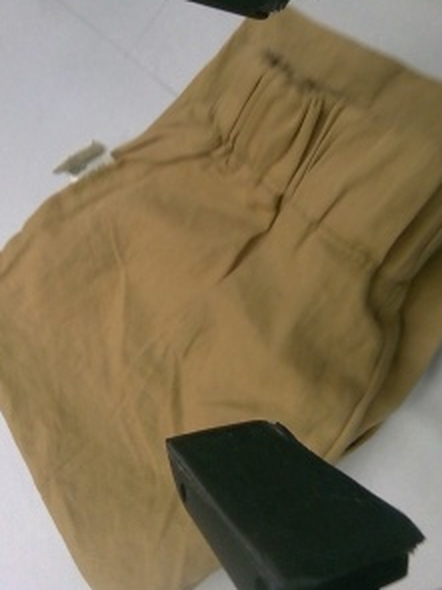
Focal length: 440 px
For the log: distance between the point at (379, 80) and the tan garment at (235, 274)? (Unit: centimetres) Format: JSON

{"result_cm": 9.2}

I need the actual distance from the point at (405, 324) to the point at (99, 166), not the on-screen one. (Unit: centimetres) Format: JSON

{"result_cm": 14.5}

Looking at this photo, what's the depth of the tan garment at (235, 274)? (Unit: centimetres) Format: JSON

{"result_cm": 15.6}

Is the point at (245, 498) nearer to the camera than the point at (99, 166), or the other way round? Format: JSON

{"result": "point at (245, 498)"}

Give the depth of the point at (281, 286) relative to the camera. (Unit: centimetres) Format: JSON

{"result_cm": 14.3}

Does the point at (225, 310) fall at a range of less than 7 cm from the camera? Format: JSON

{"result": false}

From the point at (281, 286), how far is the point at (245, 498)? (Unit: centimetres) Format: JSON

{"result_cm": 8.1}

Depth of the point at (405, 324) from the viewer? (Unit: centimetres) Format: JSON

{"result_cm": 14.7}

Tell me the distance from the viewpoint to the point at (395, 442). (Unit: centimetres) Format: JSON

{"result_cm": 15.4}

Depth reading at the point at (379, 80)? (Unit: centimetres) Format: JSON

{"result_cm": 15.7}

